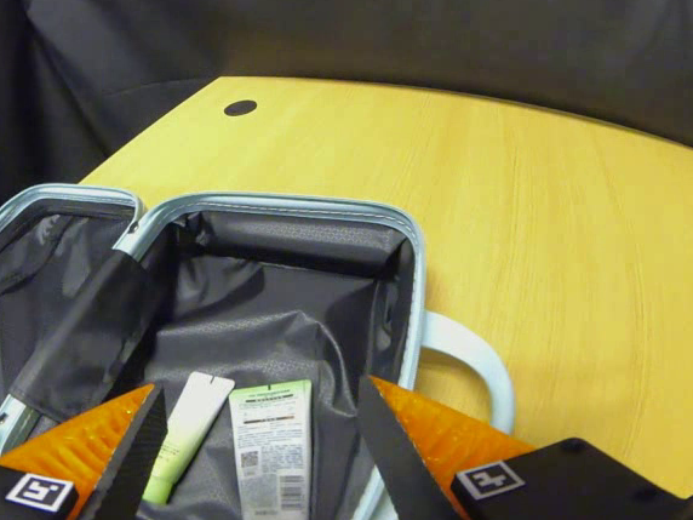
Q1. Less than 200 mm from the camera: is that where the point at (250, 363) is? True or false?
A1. false

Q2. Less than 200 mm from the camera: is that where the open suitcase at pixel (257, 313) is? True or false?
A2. false

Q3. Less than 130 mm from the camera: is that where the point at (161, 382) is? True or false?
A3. false

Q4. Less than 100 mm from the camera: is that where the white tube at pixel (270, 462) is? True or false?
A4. false

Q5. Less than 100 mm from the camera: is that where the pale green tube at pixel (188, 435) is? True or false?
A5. false

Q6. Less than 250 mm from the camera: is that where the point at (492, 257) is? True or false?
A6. false

